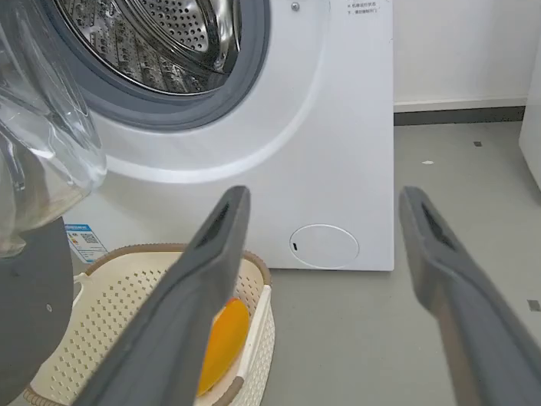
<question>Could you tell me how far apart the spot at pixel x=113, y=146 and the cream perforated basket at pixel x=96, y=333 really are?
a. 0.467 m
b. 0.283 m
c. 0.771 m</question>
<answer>b. 0.283 m</answer>
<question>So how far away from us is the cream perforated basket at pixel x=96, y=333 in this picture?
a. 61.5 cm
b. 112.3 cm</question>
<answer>a. 61.5 cm</answer>
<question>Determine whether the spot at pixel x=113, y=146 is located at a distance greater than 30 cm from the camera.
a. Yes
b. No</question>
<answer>a. Yes</answer>
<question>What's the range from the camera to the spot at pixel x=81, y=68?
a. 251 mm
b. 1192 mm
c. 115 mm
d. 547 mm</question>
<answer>d. 547 mm</answer>
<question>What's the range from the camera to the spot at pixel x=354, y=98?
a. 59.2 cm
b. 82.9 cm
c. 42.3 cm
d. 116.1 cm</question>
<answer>c. 42.3 cm</answer>
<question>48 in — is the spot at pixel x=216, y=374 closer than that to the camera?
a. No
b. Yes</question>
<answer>b. Yes</answer>
